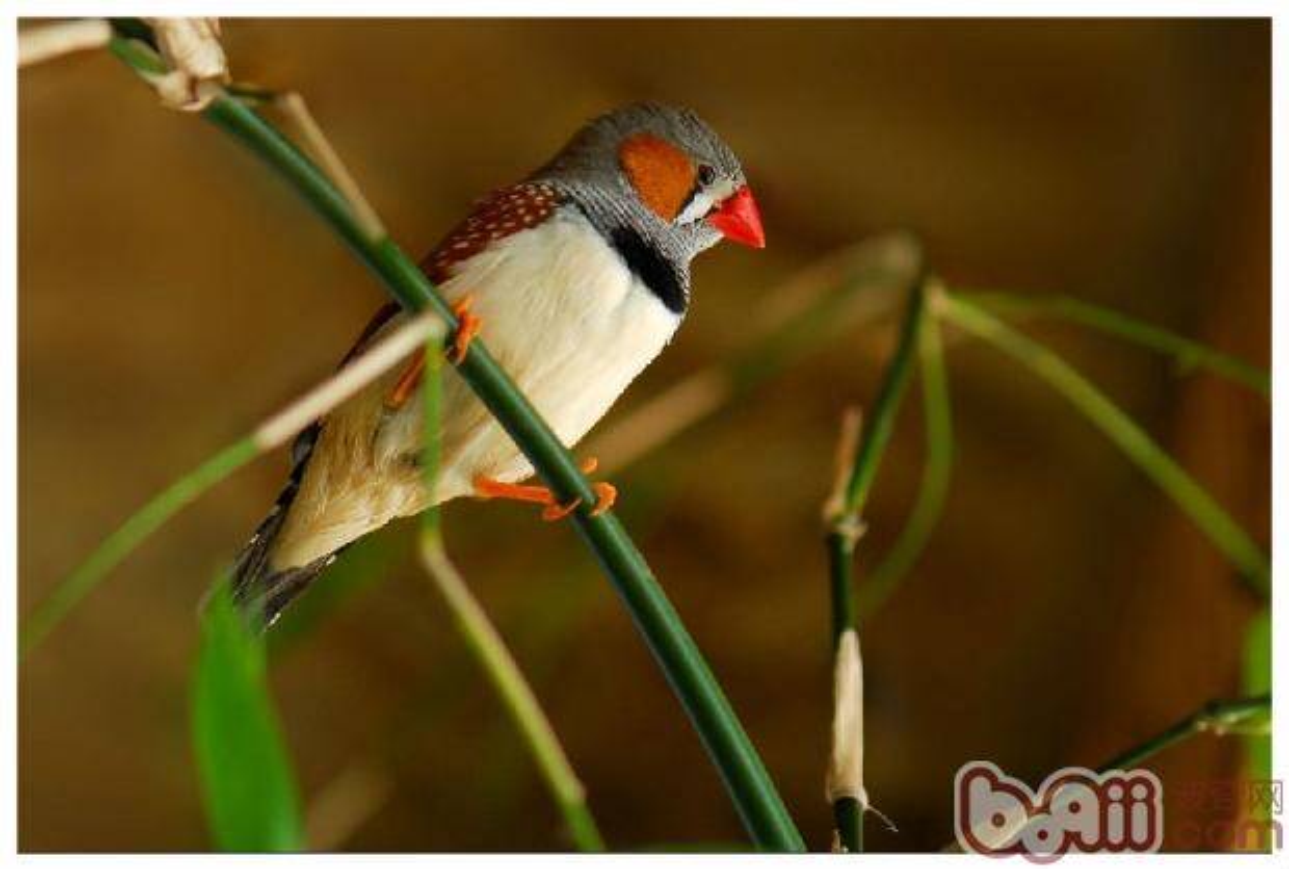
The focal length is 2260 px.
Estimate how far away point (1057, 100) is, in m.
0.50
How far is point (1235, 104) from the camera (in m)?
0.48
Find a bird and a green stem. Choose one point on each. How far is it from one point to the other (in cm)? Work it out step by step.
Bird: pixel (537, 321), depth ≈ 33.5 cm
Green stem: pixel (556, 475), depth ≈ 29.3 cm
Offset in the image plane ≈ 2.3 cm
Depth offset = 33.5 - 29.3 = 4.2 cm
Straight-line distance = √(offset in the image plane² + depth offset²) = √(2.3² + 4.2²) = 4.8 cm
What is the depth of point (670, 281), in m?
0.34
